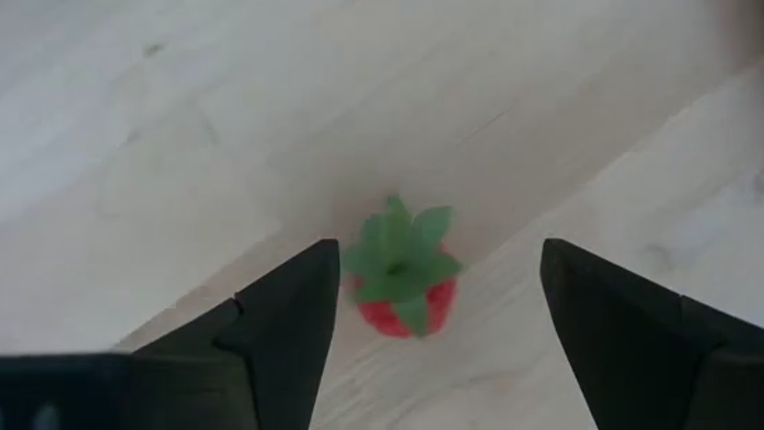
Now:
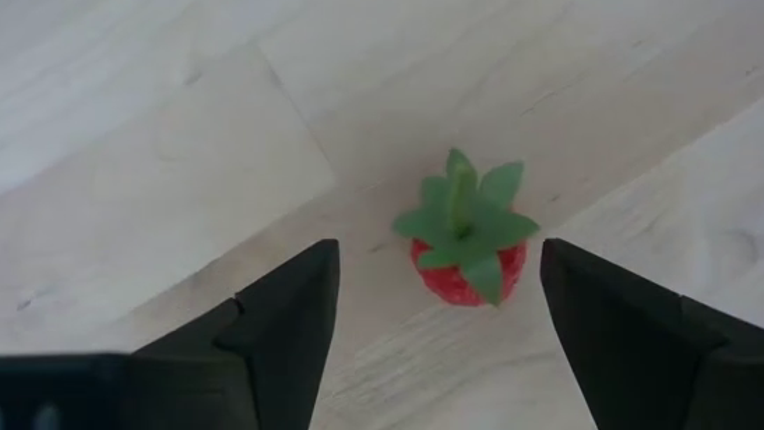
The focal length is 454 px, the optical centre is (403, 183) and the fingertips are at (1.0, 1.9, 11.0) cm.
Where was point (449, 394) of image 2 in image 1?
[399, 420]
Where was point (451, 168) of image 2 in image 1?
[387, 209]
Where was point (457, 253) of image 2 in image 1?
[389, 288]
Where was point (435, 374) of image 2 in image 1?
[384, 403]
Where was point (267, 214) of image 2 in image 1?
[213, 262]
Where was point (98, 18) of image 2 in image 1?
[37, 88]
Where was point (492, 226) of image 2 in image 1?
[422, 265]
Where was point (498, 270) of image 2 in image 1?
[425, 306]
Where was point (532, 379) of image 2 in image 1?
[474, 401]
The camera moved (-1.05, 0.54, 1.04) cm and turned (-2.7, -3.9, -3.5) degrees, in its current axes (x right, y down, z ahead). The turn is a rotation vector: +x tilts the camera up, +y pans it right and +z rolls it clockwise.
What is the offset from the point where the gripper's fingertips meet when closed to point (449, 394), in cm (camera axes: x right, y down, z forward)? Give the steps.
Same point in image 1: (399, 420)
Lens distortion: small
Corrected for the turn = (399, 420) rotated by (2.7, 3.9, 3.5) degrees = (416, 394)
Parallax in x = 416 - 449 = -33 px
Pixels from centre = 416 - 403 = 13 px
Depth = (focal length * move right - pixels from centre * move ahead) / parallax = (454 * (-1.05) - 13 * 1.04) / (-33) = (-476.7 - 13.52) / (-33) = -490.22 / (-33) = 14.9 cm
Right of the camera = (x - centre x) * depth / focal length = (449 - 403) * 14.9 / 454 = 1.5 cm
Down from the camera = (y - centre y) * depth / focal length = (394 - 183) * 14.9 / 454 = 6.9 cm
From the fingertips = (right, down, depth) - fingertips = (1.5, 6.9, 14.9) - (1.0, 1.9, 11.0) = (0.5, 5.0, 3.9) cm
Would closing now pinch that exact spot? no
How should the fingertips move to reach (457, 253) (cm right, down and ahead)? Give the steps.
Same point in image 1: (389, 288)
Lens distortion: small
Corrected for the turn = (389, 288) rotated by (2.7, 3.9, 3.5) degrees = (414, 266)
Parallax in x = 414 - 457 = -43 px
Pixels from centre = 414 - 403 = 11 px
Depth = (focal length * move right - pixels from centre * move ahead) / parallax = (454 * (-1.05) - 11 * 1.04) / (-43) = (-476.7 - 11.44) / (-43) = -488.14 / (-43) = 11.4 cm
Right of the camera = (x - centre x) * depth / focal length = (457 - 403) * 11.4 / 454 = 1.4 cm
Down from the camera = (y - centre y) * depth / focal length = (253 - 183) * 11.4 / 454 = 1.8 cm
From the fingertips = (right, down, depth) - fingertips = (1.4, 1.8, 11.4) - (1.0, 1.9, 11.0) = (0.4, -0.1, 0.4) cm
Would closing now pinch that exact spot? yes
